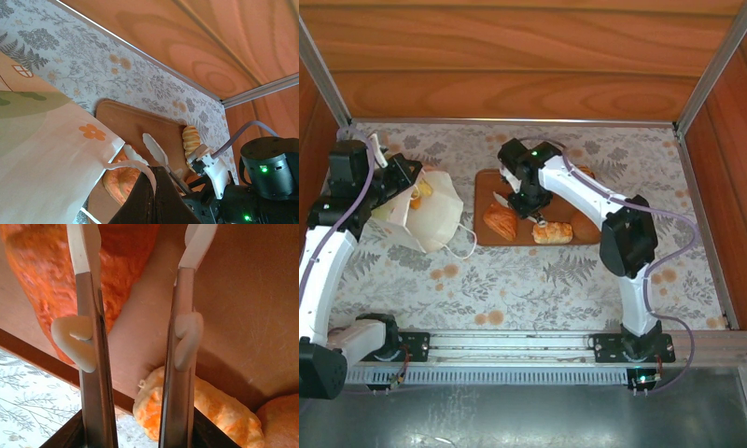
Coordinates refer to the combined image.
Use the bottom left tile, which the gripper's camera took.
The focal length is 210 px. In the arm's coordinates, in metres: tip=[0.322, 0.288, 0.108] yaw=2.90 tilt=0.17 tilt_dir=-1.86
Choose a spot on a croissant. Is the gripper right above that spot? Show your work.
Croissant: at (39, 256)
Going straight down, the gripper lands at: (135, 351)
Gap right in the picture: about -0.053 m
Gap up in the picture: about 0.073 m
Picture right, in the arm's axes = (cos(yaw), sin(yaw)) = (cos(2.90), sin(2.90)) = (-0.971, 0.239)
Picture up, in the arm's axes = (-sin(yaw), cos(yaw)) = (-0.239, -0.971)
Move = gap right * picture right + gap up * picture up = -0.053 * (-0.971, 0.239) + 0.073 * (-0.239, -0.971) = (0.034, -0.084) m
New position = tip + move = (0.322, 0.288) + (0.034, -0.084) = (0.356, 0.204) m
Length of the move = sqrt(0.034^2 + (-0.084)^2) = 0.091 m
Lined up (within 0.02 m)? 0.091 >= 0.02, so no
